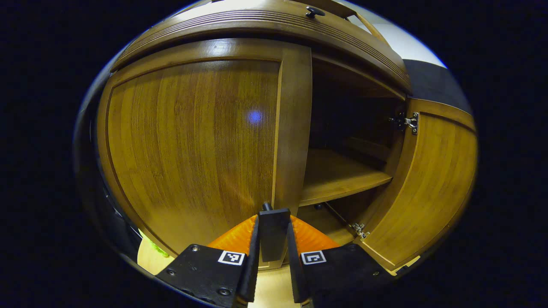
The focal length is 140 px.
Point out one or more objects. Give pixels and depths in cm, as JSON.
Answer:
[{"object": "inner shelf", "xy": [338, 177], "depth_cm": 22.0}]

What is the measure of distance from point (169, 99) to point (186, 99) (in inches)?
0.79

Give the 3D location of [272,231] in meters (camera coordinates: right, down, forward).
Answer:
(-0.001, 0.087, 0.118)

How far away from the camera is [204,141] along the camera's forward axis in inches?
4.35

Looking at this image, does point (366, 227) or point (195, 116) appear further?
point (366, 227)

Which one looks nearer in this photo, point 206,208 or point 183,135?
point 183,135

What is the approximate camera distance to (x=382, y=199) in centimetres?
24.5

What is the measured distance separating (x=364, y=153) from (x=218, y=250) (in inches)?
15.23

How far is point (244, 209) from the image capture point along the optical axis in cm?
14.3

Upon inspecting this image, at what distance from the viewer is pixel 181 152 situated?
4.28 inches

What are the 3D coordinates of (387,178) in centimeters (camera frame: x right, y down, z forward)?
(24.3, 5.6, 21.4)

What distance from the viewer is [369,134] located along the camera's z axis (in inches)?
11.62

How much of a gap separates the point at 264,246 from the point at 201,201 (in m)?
0.092

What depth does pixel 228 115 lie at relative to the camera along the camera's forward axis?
0.350 feet

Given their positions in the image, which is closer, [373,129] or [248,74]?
[248,74]

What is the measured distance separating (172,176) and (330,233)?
1.487ft

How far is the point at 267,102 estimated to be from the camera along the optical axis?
4.42 inches

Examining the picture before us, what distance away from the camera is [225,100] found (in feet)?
0.335
